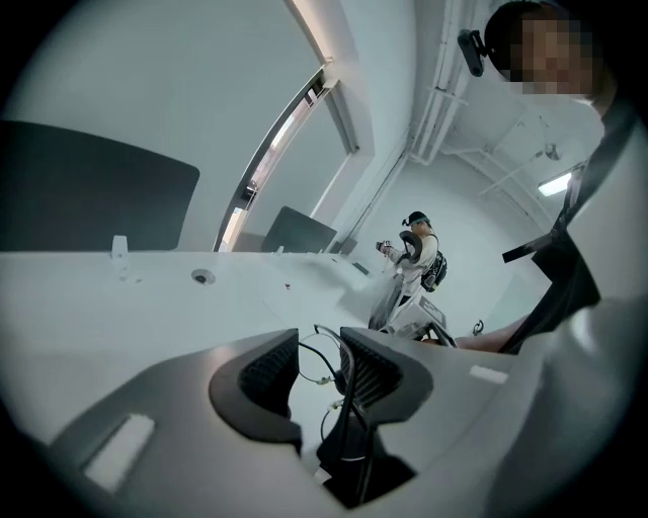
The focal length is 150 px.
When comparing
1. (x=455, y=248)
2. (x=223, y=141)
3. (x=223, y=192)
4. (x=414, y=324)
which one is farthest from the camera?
(x=455, y=248)

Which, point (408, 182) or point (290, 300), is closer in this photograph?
point (290, 300)

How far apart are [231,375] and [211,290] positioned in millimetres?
408

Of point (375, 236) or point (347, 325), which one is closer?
point (347, 325)

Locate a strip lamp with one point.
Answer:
(556, 184)

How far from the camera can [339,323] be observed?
0.582 metres

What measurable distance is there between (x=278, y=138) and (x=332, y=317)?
94.5 centimetres

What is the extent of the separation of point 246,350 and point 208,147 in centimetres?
64.0

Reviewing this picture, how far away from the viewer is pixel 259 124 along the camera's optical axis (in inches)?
19.03

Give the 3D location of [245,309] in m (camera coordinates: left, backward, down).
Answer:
(0.205, -0.379, 0.144)

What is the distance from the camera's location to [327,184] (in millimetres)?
1300

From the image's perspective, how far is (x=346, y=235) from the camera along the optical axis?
2.167 meters

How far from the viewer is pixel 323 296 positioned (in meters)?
0.706

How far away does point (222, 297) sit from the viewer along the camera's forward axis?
0.359 m

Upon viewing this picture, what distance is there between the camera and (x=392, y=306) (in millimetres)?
660

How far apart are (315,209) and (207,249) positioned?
98.7 centimetres

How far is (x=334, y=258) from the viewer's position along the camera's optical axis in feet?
5.211

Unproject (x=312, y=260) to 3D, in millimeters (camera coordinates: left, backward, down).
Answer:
(60, -1077, 28)
